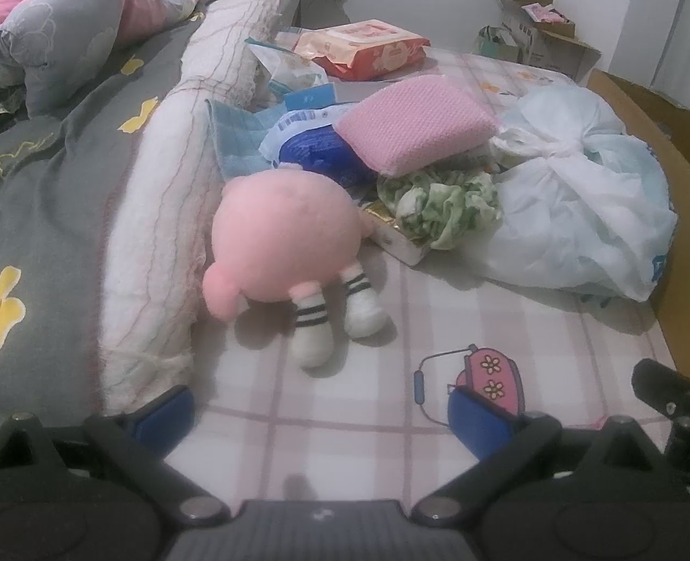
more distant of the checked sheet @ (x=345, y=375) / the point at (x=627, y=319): The point at (x=627, y=319).
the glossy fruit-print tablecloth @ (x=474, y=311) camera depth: No glossy fruit-print tablecloth in view.
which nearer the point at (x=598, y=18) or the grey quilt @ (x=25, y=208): The grey quilt @ (x=25, y=208).
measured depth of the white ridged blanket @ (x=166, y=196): 248 mm.
